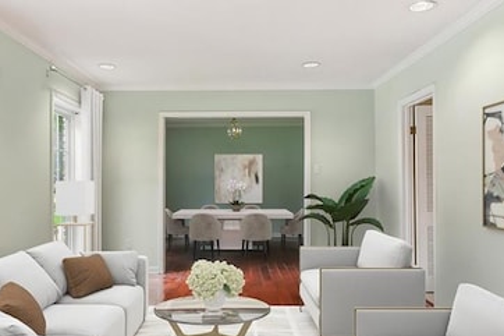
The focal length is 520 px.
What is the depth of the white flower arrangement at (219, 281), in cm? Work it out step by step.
Edges: (186, 279), (245, 279)
True size ≈ 40.4 cm
Size in the image = 245 - 186 = 59 px
Depth = focal length · true size / size in the image = 520 · 40.4 / 59 = 356.1 cm
